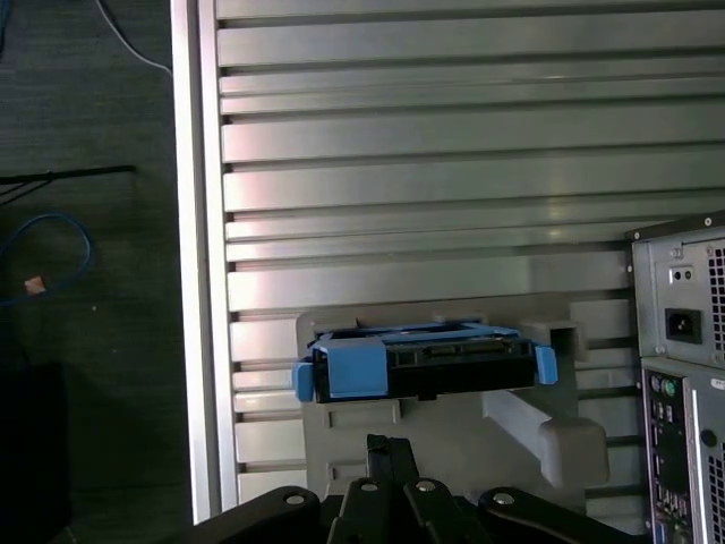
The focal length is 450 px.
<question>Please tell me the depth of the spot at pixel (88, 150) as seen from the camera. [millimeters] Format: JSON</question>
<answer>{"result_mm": 1191}</answer>
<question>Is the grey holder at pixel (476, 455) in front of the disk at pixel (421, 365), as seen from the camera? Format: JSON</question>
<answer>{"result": false}</answer>
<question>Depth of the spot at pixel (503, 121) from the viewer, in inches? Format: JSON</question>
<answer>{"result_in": 14.4}</answer>
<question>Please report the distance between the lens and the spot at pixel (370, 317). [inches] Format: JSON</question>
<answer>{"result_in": 13.8}</answer>
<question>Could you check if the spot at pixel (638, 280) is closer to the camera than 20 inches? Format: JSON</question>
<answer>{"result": true}</answer>
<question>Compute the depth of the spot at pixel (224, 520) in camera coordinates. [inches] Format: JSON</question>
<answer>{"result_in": 3.6}</answer>
